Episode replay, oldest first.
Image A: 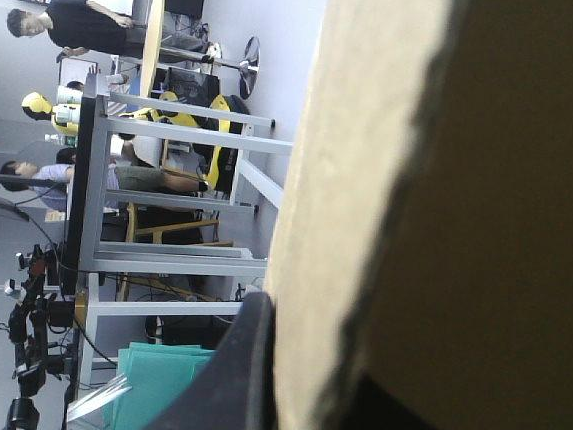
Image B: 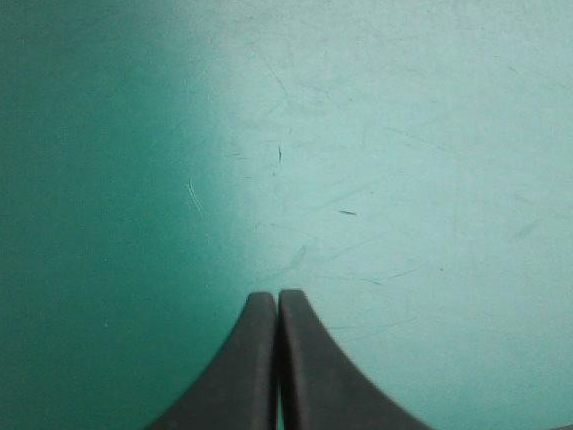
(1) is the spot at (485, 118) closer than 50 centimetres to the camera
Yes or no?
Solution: Yes.
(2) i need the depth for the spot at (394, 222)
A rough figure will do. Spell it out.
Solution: Twenty-seven centimetres.
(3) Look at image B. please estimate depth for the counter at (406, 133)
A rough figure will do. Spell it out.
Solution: Twenty-eight centimetres.
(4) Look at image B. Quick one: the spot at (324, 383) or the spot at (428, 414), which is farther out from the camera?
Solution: The spot at (428, 414).
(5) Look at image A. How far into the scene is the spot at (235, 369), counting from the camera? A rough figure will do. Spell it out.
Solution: Eight centimetres.
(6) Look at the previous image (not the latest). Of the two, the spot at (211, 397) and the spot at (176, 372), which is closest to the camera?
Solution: The spot at (211, 397).
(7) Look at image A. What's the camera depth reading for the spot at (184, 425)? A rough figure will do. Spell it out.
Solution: Seven centimetres.
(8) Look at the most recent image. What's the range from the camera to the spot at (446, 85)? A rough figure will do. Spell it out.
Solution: Twenty-nine centimetres.
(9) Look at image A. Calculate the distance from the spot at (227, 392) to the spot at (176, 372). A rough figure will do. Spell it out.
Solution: Two hundred sixty-two centimetres.
